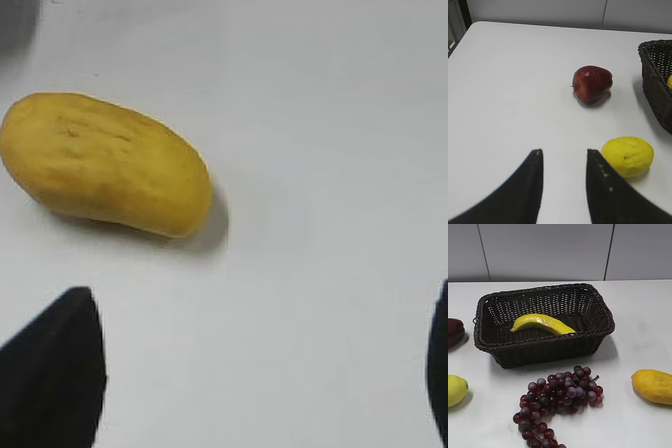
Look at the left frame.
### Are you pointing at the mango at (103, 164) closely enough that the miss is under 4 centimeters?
no

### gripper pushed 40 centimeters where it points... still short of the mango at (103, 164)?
no

